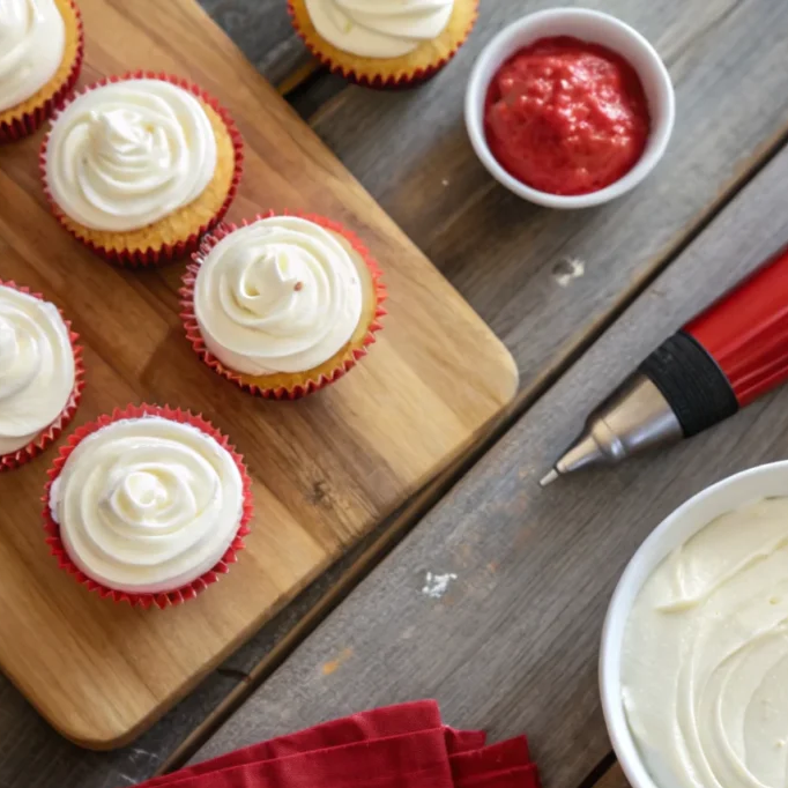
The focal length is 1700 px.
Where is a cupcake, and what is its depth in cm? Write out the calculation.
Pixel: (146, 505)
Opposite edges: (42, 514), (250, 493)
Apparent size = sqrt((250 - 42)^2 + (514 - 493)^2) = 209 px
True size ≈ 7.1 cm
Depth = focal length * true size / apparent size = 1700 * 7.1 / 209 = 57.8 cm
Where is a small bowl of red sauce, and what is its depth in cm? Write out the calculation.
Pixel: (569, 108)
Opposite edges: (465, 103), (673, 110)
Apparent size = sqrt((673 - 465)^2 + (110 - 103)^2) = 208 px
True size ≈ 7.4 cm
Depth = focal length * true size / apparent size = 1700 * 7.4 / 208 = 60.5 cm
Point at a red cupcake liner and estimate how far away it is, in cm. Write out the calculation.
Pixel: (134, 595)
Opposite edges: (105, 415), (184, 602)
Apparent size = sqrt((184 - 105)^2 + (602 - 415)^2) = 203 px
True size ≈ 7.0 cm
Depth = focal length * true size / apparent size = 1700 * 7.0 / 203 = 58.6 cm
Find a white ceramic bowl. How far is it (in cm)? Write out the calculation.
Pixel: (592, 35)
Opposite edges: (469, 82), (673, 103)
Apparent size = sqrt((673 - 469)^2 + (103 - 82)^2) = 205 px
True size ≈ 7.3 cm
Depth = focal length * true size / apparent size = 1700 * 7.3 / 205 = 60.5 cm
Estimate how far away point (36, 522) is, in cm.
59.9
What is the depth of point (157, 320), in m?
0.612
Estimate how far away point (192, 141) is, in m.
0.597
